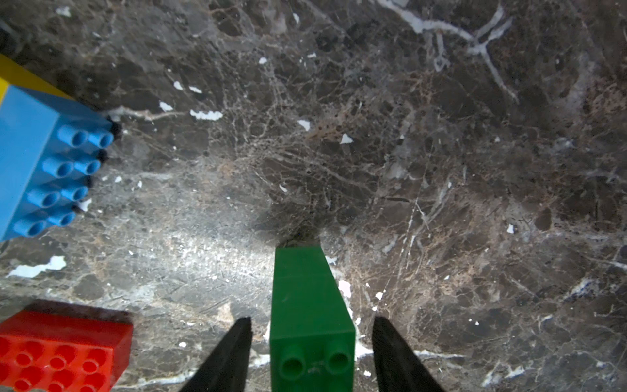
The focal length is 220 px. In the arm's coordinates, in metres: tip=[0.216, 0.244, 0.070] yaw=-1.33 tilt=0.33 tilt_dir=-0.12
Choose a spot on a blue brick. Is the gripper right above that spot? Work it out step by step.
Blue brick: pixel (55, 135)
Going straight down, the gripper lands at: (312, 327)
Offset right in the image: about -0.111 m
Offset up in the image: about 0.076 m
Image right, in the arm's axes = (cos(yaw), sin(yaw)) = (cos(-1.33), sin(-1.33)) = (0.238, -0.971)
Image up, in the arm's axes = (-sin(yaw), cos(yaw)) = (0.971, 0.238)
Move = offset right * image right + offset up * image up = -0.111 * (0.238, -0.971) + 0.076 * (0.971, 0.238) = (0.047, 0.126) m
New position = tip + move = (0.216, 0.244) + (0.047, 0.126) = (0.263, 0.370) m
Length of the move = sqrt(0.047^2 + 0.126^2) = 0.134 m
Lined up (within 0.02 m)? 0.134 >= 0.02, so no
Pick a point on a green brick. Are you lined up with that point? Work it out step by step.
Green brick: pixel (312, 328)
Going straight down, the gripper lands at: (312, 327)
Offset right in the image: about -0.002 m
Offset up in the image: about 0.010 m
Image right, in the arm's axes = (cos(yaw), sin(yaw)) = (cos(-1.33), sin(-1.33)) = (0.238, -0.971)
Image up, in the arm's axes = (-sin(yaw), cos(yaw)) = (0.971, 0.238)
Move = offset right * image right + offset up * image up = -0.002 * (0.238, -0.971) + 0.010 * (0.971, 0.238) = (0.009, 0.004) m
New position = tip + move = (0.216, 0.244) + (0.009, 0.004) = (0.225, 0.248) m
Length of the move = sqrt(0.009^2 + 0.004^2) = 0.010 m
Lined up (within 0.02 m)? 0.010 < 0.02, so yes
